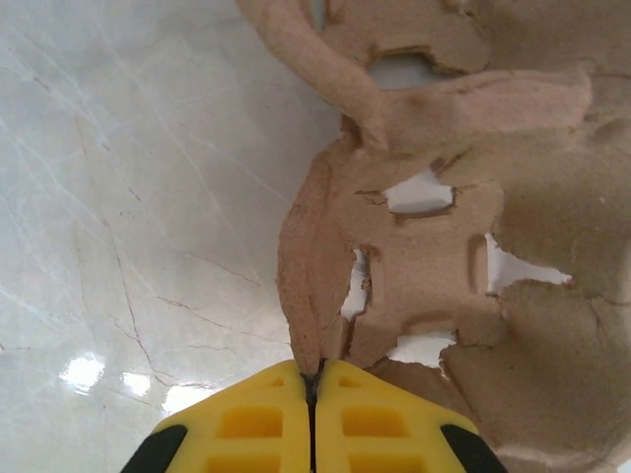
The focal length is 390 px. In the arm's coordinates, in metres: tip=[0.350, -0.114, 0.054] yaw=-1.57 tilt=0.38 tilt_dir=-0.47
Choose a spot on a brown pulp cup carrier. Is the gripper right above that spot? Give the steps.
Brown pulp cup carrier: at (444, 246)
Spot straight below the gripper: (292, 329)
Gap right in the picture ≈ 0.052 m
Gap up in the picture ≈ 0.027 m
Picture right, in the arm's axes = (cos(yaw), sin(yaw)) = (cos(-1.57), sin(-1.57)) = (0.001, -1.000)
Picture up, in the arm's axes = (-sin(yaw), cos(yaw)) = (1.000, 0.001)
Move = gap right × picture right + gap up × picture up = 0.052 × (0.001, -1.000) + 0.027 × (1.000, 0.001) = (0.027, -0.052) m
Target = tip + move = (0.350, -0.114) + (0.027, -0.052) = (0.377, -0.166) m
Length of the move = √(0.027² + (-0.052)²) = 0.059 m
Lined up (within 0.02 m)? 0.059 ≥ 0.02, so no
